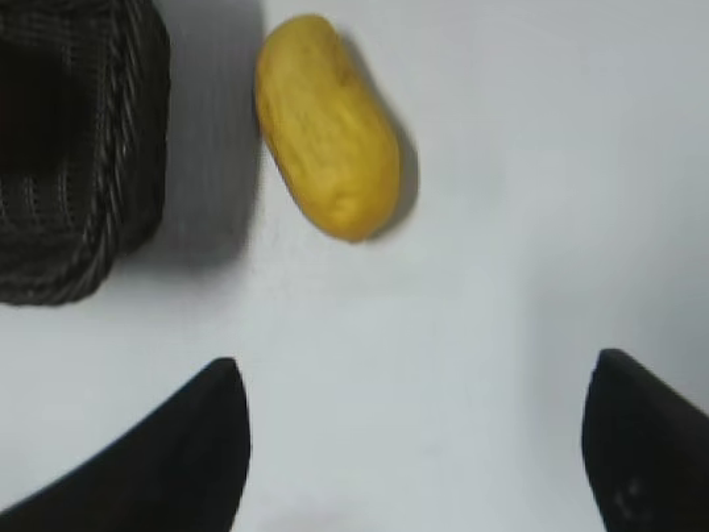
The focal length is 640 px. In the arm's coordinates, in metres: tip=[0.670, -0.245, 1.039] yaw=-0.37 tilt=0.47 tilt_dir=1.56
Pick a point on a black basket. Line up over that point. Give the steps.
Black basket: at (83, 44)
Going straight down, the gripper lands at: (489, 318)
Error right in the image ≈ -0.252 m
Error up in the image ≈ 0.175 m
Image right, in the arm's axes = (cos(yaw), sin(yaw)) = (cos(-0.37), sin(-0.37)) = (0.932, -0.362)
Image up, in the arm's axes = (-sin(yaw), cos(yaw)) = (0.362, 0.932)
Move = error right × image right + error up × image up = -0.252 × (0.932, -0.362) + 0.175 × (0.362, 0.932) = (-0.172, 0.254) m
Target = tip + move = (0.670, -0.245) + (-0.172, 0.254) = (0.498, 0.009) m
Distance to move = √((-0.172)² + 0.254²) = 0.307 m
Lined up already (within 0.02 m)? 0.307 ≥ 0.02, so no
